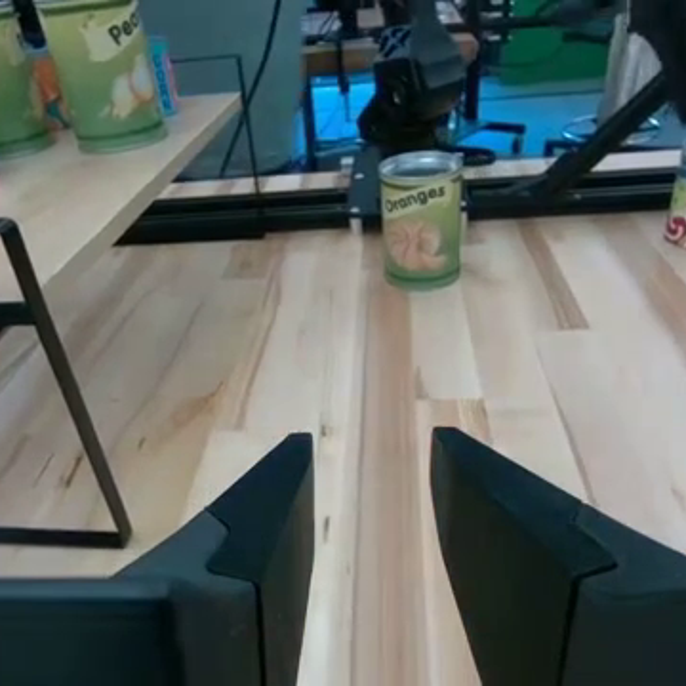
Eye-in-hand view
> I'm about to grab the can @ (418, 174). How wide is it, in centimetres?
6.4 centimetres
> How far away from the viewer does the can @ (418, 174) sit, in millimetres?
489 millimetres
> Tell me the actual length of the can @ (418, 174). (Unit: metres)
0.112 metres
